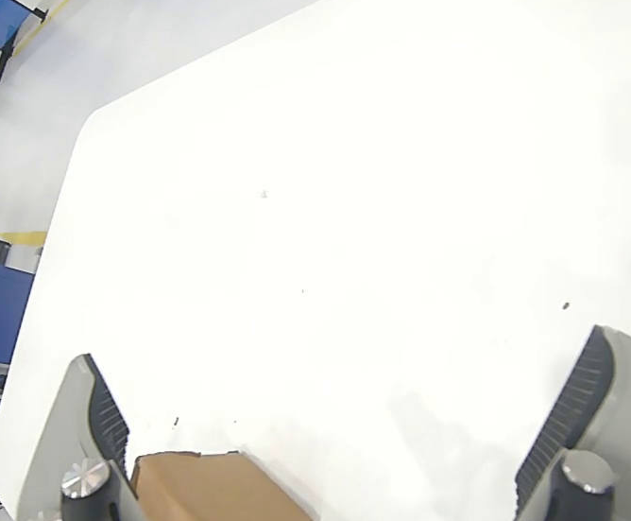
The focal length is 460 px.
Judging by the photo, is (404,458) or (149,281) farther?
(149,281)

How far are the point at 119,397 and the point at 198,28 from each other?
2334 mm

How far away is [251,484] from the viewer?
26.7 cm

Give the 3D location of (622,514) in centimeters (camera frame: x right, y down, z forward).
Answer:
(5.4, 4.3, 7.1)

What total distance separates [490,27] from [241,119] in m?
0.235

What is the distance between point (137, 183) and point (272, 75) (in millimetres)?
229

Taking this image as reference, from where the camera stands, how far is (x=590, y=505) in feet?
0.215

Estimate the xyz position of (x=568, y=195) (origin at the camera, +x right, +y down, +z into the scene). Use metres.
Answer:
(0.128, -0.033, 0.228)

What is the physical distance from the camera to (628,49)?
233 millimetres

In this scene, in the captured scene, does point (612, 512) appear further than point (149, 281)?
No

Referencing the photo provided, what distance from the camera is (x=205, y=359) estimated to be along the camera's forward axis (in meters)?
0.374

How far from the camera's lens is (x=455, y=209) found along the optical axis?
267 millimetres

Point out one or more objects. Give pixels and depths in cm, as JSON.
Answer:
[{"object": "carton", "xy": [219, 511], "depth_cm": 22.9}]

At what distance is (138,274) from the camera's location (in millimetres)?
497

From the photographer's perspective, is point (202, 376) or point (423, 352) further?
point (202, 376)

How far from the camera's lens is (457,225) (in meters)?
0.262

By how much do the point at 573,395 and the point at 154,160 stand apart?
540 mm

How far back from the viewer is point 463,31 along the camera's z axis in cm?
30.6
